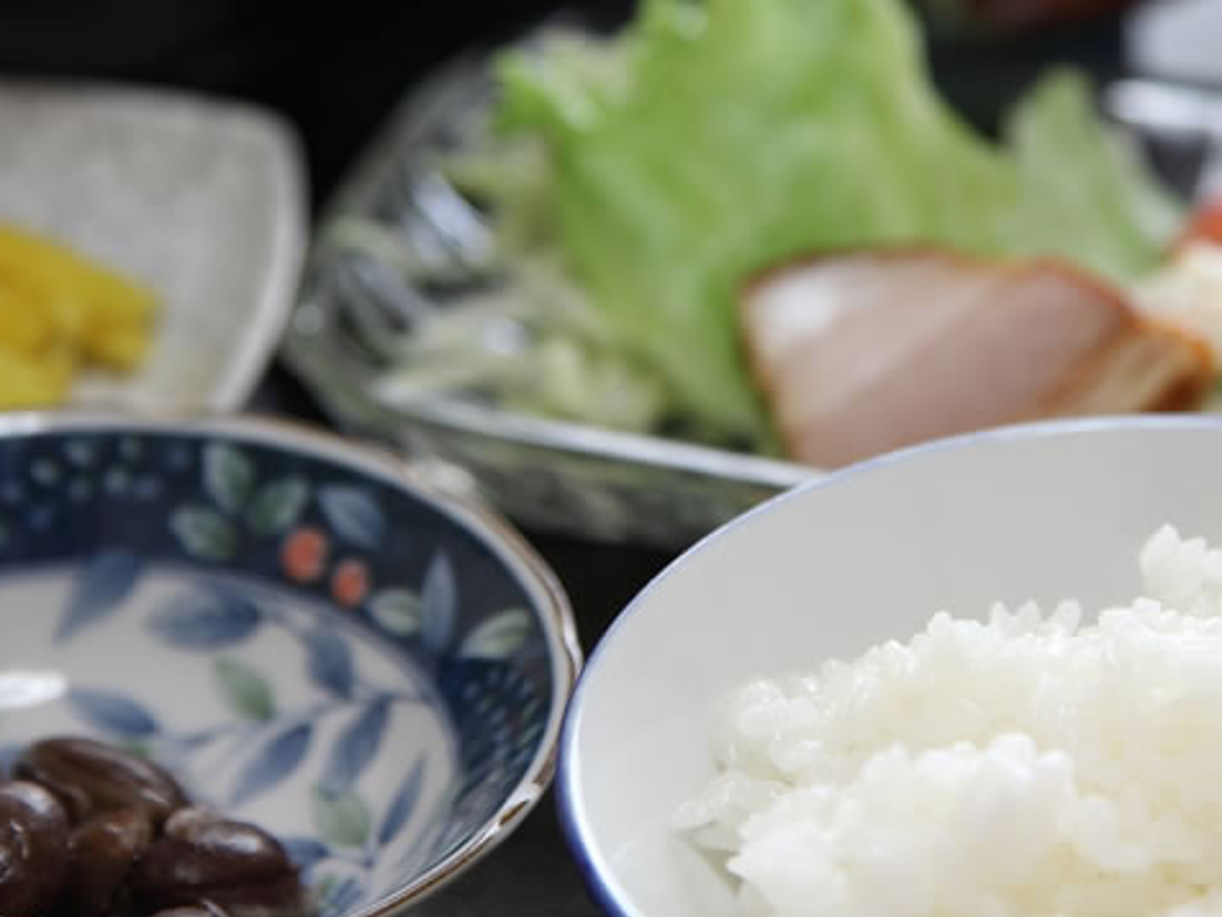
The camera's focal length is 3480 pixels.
Of the sliced ham and the glossy black bean at <219, 872>, the object with the longer maximum extent is the sliced ham.
The range from the camera to the sliced ham is 409 mm.
The depth of the glossy black bean at <219, 872> is 330 mm.
